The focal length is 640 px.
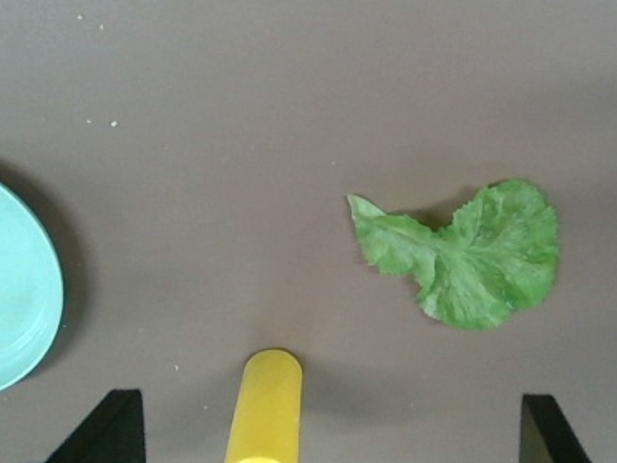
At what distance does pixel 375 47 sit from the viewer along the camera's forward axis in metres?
0.45

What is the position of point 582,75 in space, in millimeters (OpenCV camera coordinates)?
(201, -114, 443)

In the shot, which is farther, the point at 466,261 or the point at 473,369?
the point at 473,369

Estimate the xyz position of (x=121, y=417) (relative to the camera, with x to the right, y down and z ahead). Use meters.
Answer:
(-0.039, 0.039, 0.146)

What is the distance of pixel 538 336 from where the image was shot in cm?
51.8

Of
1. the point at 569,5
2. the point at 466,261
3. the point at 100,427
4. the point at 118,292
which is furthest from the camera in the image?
the point at 118,292

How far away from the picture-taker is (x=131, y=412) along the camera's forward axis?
6.08 inches

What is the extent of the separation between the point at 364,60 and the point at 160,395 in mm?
321

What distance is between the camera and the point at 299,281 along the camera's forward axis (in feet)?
1.69

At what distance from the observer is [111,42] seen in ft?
1.50

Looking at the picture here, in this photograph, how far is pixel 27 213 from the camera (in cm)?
48.2

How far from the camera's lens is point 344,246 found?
501 mm

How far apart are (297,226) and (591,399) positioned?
0.29m

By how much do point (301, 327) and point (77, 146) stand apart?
0.22 m

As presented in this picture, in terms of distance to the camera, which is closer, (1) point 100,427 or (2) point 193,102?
(1) point 100,427

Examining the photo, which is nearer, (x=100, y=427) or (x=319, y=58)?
(x=100, y=427)

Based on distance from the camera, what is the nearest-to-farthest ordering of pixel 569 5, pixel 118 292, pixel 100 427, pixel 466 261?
1. pixel 100 427
2. pixel 569 5
3. pixel 466 261
4. pixel 118 292

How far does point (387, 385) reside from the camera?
1.782ft

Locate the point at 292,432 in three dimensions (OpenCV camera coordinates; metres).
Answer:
(-0.009, 0.137, 0.457)

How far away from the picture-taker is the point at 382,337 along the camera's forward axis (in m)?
0.53

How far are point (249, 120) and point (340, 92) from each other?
0.07m

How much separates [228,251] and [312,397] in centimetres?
14.6

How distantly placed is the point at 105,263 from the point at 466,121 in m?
0.30
